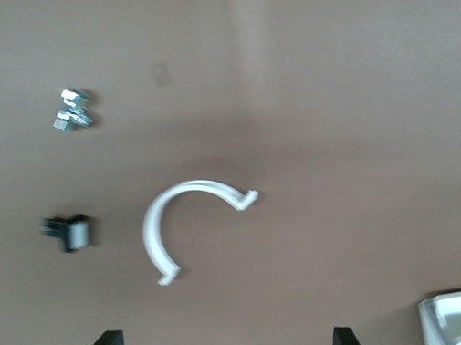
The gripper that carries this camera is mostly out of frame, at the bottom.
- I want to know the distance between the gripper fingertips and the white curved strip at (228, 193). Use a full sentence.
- The white curved strip at (228, 193) is located 31.8 centimetres from the end effector's fingertips.
